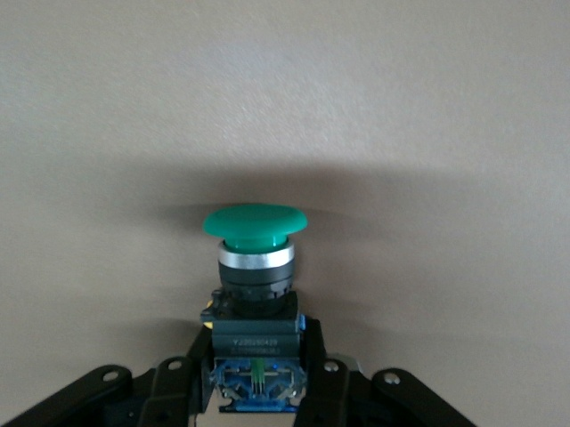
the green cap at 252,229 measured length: 3.8 cm
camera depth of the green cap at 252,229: 12.6 cm
